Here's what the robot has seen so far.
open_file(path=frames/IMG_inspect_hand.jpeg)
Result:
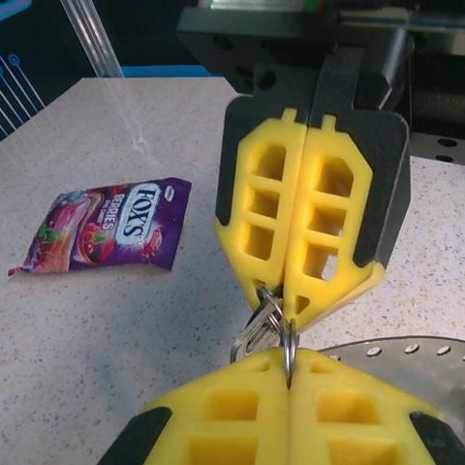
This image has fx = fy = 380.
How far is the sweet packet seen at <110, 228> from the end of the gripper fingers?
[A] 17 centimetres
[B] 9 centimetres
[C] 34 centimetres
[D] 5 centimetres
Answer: C
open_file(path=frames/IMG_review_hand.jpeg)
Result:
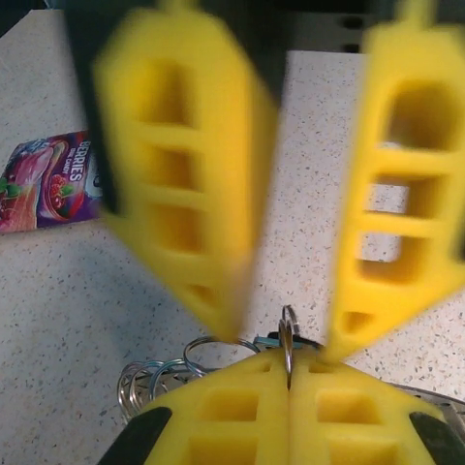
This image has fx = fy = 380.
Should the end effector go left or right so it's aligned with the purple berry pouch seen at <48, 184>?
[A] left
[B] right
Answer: A
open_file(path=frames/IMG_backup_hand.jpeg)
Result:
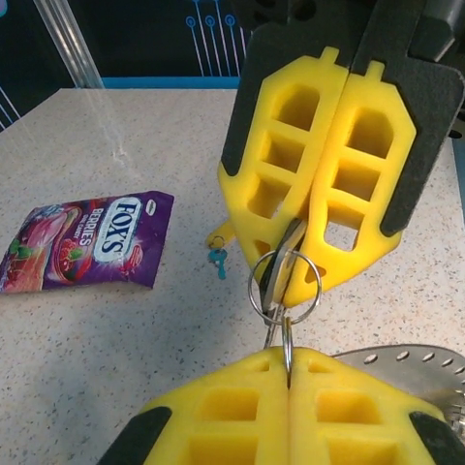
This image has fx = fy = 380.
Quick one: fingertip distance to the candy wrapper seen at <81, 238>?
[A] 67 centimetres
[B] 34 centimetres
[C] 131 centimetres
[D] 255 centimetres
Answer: B
